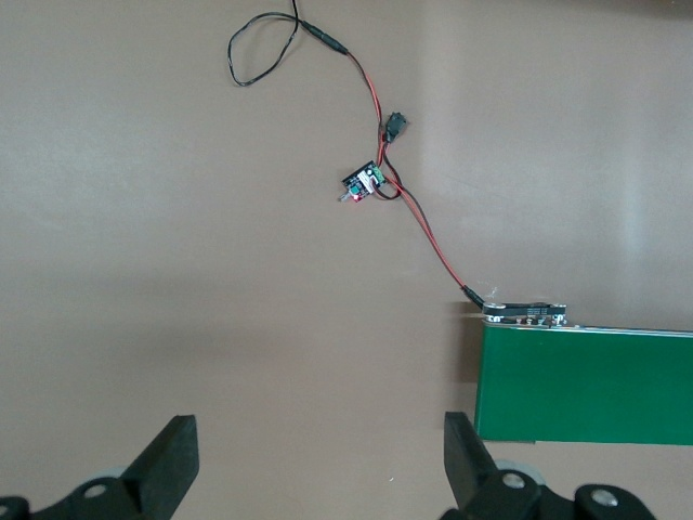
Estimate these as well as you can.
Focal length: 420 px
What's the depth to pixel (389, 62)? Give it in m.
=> 0.553 m.
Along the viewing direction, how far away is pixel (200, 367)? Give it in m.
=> 0.583 m.
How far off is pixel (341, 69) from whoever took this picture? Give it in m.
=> 0.551 m.
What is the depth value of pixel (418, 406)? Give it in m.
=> 0.605 m.
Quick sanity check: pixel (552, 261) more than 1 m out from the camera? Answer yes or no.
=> No.
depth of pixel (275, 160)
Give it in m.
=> 0.560 m.
